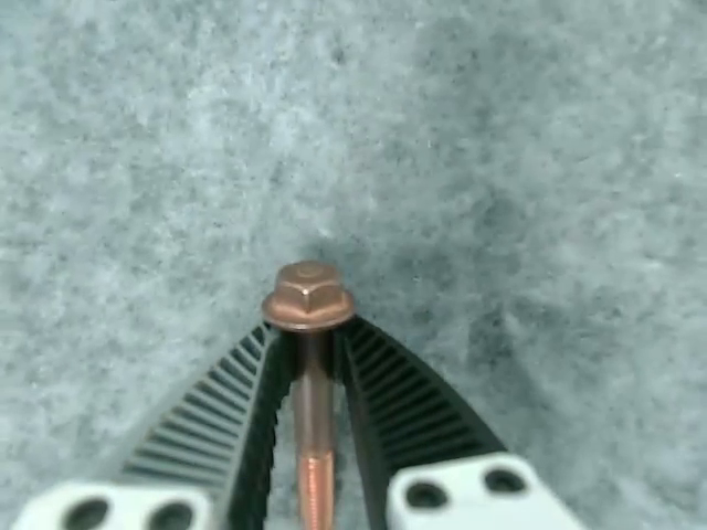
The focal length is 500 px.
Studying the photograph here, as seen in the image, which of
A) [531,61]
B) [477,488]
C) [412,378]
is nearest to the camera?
[477,488]

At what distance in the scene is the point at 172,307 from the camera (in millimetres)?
138

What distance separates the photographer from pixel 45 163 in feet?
0.427

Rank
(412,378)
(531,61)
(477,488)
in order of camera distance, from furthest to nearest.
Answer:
(531,61)
(412,378)
(477,488)

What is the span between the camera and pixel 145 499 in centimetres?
6.9

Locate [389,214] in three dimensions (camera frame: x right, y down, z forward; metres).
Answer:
(0.012, -0.014, 0.142)

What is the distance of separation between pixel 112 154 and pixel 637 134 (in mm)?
147

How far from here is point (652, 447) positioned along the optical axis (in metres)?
0.164

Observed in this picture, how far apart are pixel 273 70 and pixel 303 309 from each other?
0.214 feet

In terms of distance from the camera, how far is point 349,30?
0.133 metres

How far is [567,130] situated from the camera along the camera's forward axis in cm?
14.4

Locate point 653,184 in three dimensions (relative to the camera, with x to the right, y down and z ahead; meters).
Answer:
(0.092, -0.023, 0.150)

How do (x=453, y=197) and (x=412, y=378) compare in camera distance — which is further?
(x=453, y=197)

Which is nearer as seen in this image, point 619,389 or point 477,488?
point 477,488

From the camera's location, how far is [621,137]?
14.7cm

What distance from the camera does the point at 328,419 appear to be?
0.420 feet

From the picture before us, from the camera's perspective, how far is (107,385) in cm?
14.0

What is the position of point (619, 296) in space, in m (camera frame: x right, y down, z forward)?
(0.083, 0.010, 0.154)

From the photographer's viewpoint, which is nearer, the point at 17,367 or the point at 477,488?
the point at 477,488

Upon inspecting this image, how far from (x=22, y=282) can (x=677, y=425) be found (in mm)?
202

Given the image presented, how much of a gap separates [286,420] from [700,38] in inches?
6.41

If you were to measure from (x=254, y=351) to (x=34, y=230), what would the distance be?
0.236ft

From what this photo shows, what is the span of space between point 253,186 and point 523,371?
98mm
